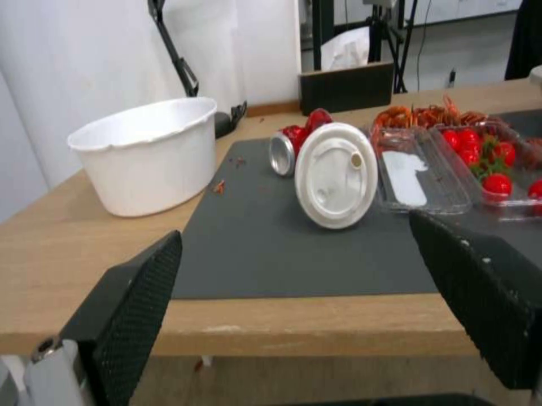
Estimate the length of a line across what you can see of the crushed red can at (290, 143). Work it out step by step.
Actual size ≈ 13.3 cm
Opposite edges: (272, 168), (317, 109)
Apparent size = √((317 − 272)² + (168 − 109)²) = 74 px
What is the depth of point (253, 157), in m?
0.539
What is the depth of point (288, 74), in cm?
74.9
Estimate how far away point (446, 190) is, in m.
0.326
